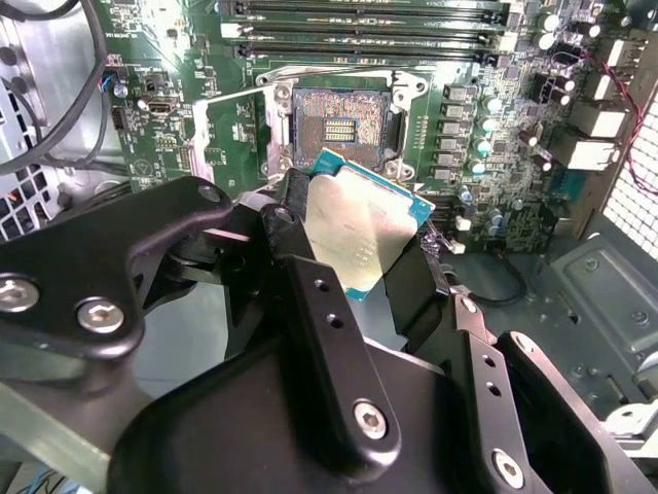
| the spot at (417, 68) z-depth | 238 millimeters. |
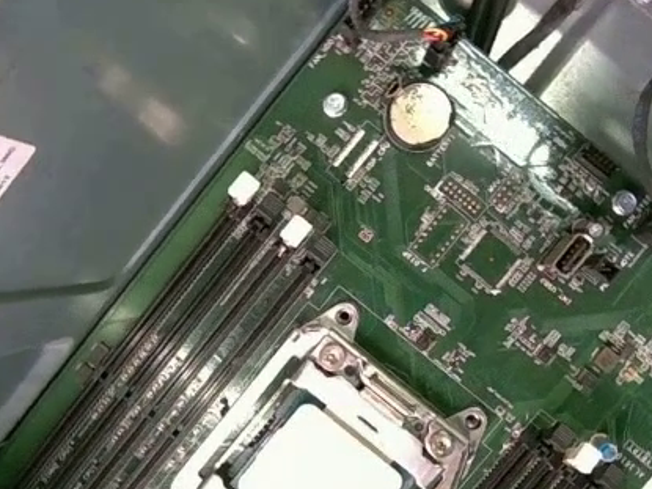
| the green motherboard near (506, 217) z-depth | 206 millimeters. |
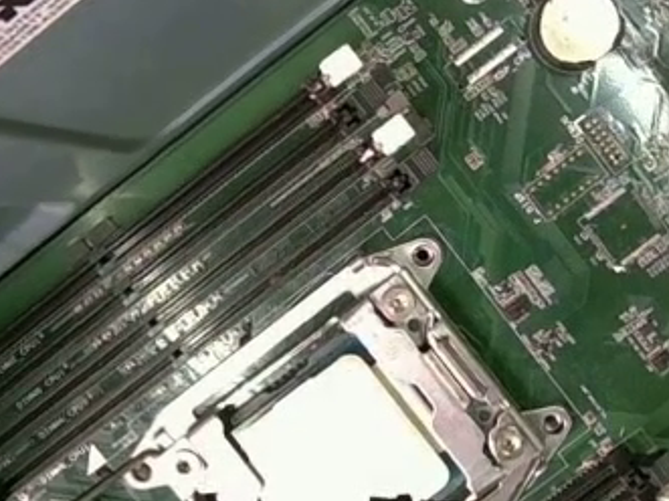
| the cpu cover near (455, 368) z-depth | 203 millimeters. |
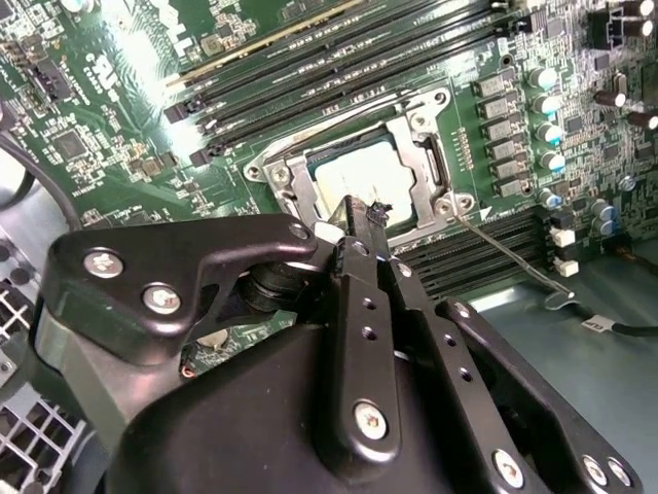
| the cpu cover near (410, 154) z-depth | 190 millimeters. |
